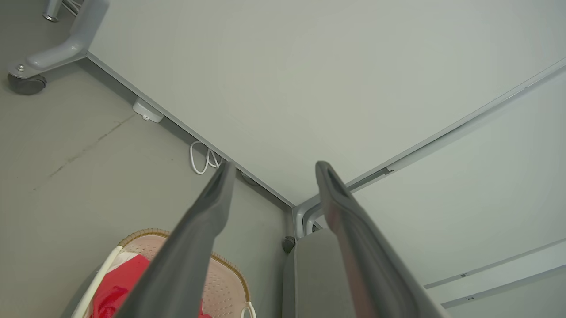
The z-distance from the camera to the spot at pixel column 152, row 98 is 67.3 centimeters.
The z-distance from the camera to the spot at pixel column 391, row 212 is 99.8 centimeters.
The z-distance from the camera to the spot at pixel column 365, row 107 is 69.3 centimeters.
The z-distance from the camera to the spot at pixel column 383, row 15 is 53.9 centimeters.
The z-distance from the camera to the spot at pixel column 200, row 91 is 65.9 centimeters.
